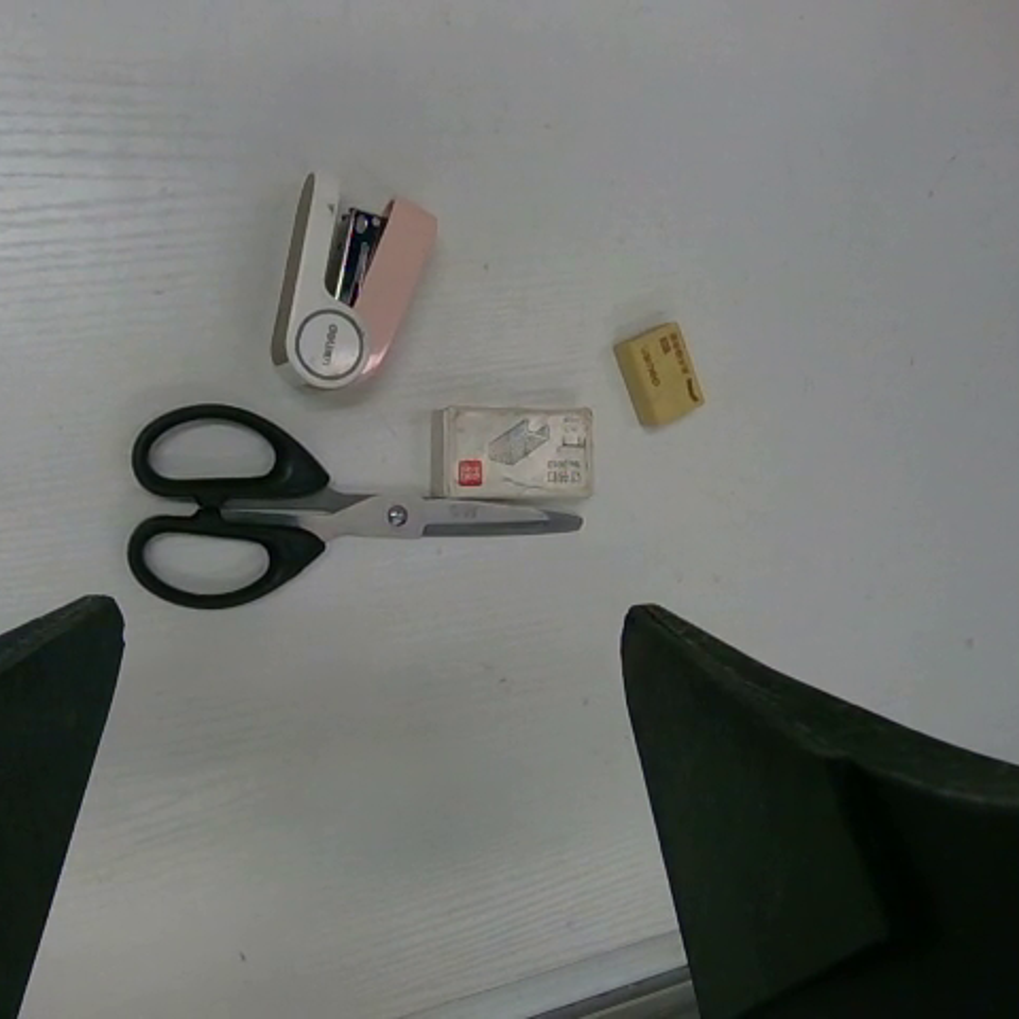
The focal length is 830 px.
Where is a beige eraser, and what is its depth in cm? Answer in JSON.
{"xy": [661, 374], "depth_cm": 29.5}
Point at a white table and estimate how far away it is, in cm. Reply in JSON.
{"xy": [831, 192], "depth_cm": 32.1}
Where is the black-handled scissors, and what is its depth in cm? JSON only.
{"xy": [283, 510], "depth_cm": 26.9}
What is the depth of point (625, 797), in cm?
32.3
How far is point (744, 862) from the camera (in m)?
0.097
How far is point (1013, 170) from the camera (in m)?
0.346
